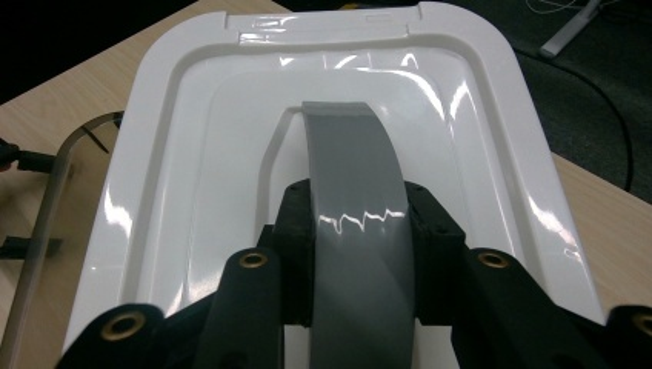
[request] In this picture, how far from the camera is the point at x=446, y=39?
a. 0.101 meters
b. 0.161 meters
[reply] b. 0.161 meters
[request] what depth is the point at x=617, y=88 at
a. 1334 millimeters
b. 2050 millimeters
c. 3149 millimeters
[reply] a. 1334 millimeters
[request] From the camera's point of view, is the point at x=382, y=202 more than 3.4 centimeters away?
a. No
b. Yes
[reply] b. Yes
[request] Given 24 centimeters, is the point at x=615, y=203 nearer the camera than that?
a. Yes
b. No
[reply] b. No
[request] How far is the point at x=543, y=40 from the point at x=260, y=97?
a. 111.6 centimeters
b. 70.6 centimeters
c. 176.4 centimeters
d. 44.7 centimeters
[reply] c. 176.4 centimeters
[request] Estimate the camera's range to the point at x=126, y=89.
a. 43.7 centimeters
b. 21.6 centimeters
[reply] a. 43.7 centimeters
